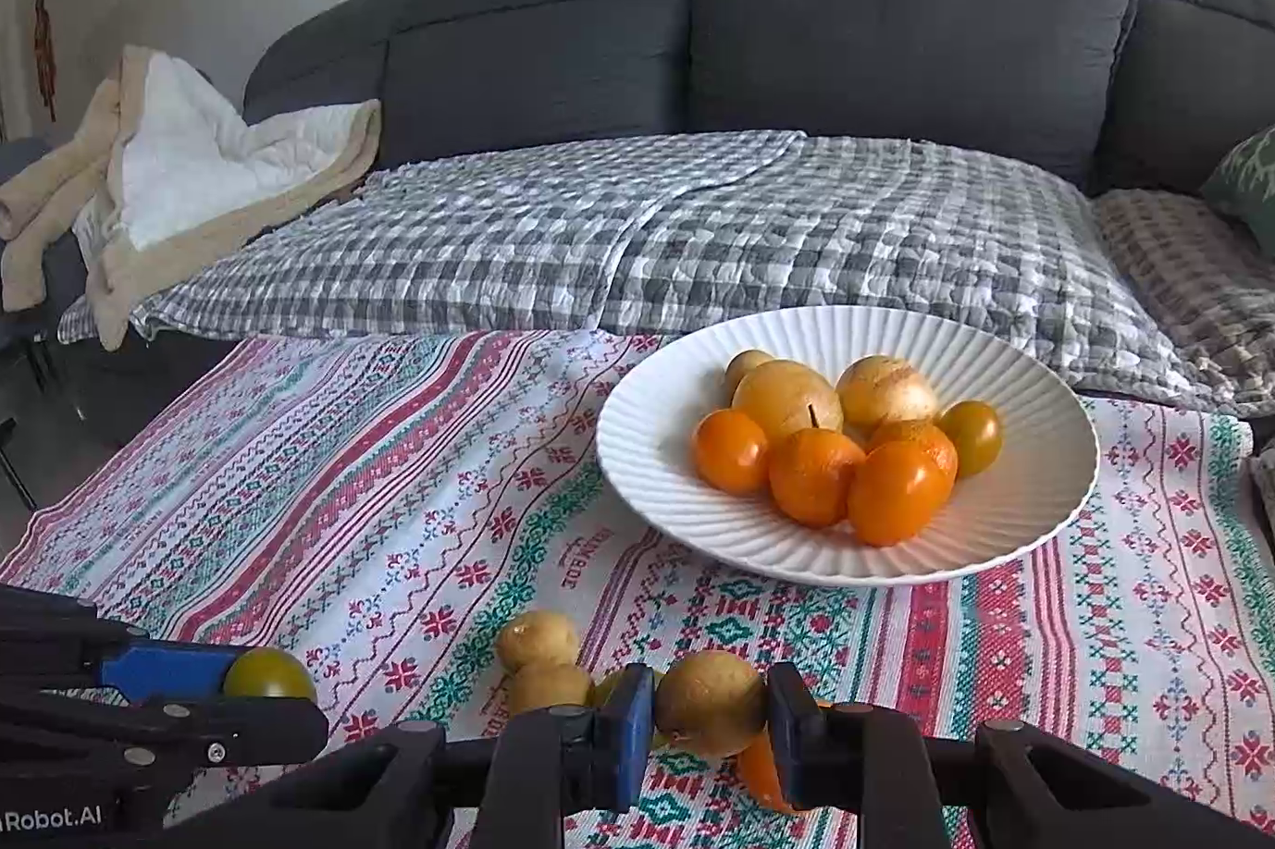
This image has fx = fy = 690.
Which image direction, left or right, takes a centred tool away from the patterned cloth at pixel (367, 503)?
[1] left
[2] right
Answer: 2
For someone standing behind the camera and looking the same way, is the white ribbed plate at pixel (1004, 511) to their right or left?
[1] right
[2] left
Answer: 1
